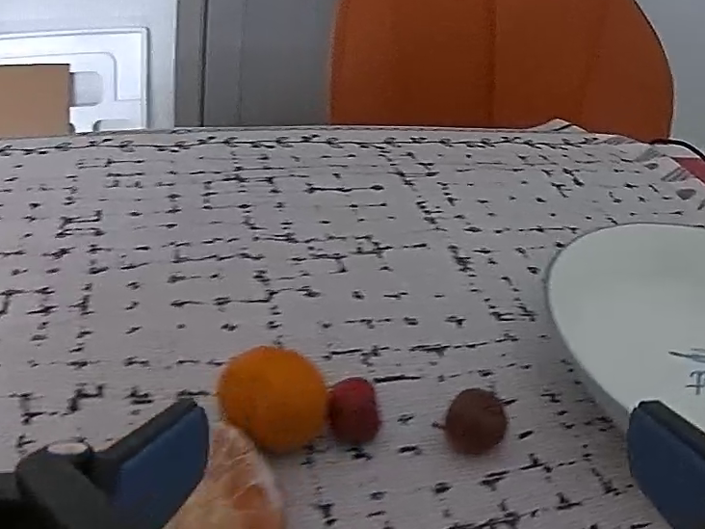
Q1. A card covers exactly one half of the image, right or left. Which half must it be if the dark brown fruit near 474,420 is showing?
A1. left

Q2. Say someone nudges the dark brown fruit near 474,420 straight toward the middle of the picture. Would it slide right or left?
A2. left

